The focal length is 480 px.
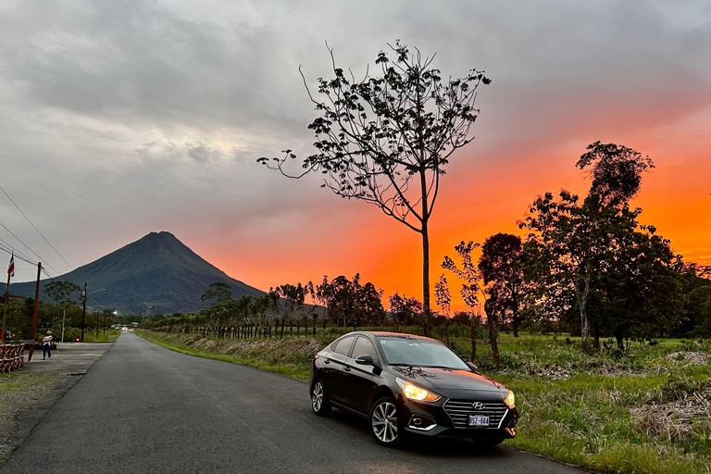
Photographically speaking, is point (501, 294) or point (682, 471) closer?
point (682, 471)

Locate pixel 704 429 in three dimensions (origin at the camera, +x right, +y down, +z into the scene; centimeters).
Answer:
(511, 282, 700)

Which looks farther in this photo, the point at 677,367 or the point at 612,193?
the point at 612,193

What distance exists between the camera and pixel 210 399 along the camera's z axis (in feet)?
36.1

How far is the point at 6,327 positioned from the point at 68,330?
87.1ft

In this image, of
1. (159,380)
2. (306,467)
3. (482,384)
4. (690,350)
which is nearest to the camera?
(306,467)

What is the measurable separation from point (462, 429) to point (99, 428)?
5.92 m

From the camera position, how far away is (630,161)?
35.7m

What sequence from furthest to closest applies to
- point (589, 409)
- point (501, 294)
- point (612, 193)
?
point (501, 294) → point (612, 193) → point (589, 409)

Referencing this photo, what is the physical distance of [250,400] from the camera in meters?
10.9

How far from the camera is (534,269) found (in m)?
28.8

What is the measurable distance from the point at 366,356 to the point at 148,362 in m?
21.3

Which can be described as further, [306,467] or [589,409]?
[589,409]

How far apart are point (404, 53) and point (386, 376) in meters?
12.8

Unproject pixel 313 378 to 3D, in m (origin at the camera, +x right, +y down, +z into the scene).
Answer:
(-0.84, 2.83, 9.55)

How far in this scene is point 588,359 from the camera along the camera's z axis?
17547mm

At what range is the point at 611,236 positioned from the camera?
28234 mm

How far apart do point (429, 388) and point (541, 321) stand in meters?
24.2

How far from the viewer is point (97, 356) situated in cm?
3219

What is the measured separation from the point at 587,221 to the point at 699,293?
40.6m

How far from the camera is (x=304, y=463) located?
5.75 metres

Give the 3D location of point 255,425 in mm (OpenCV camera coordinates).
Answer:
(-1662, 3146, 7961)

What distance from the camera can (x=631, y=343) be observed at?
38.8 metres
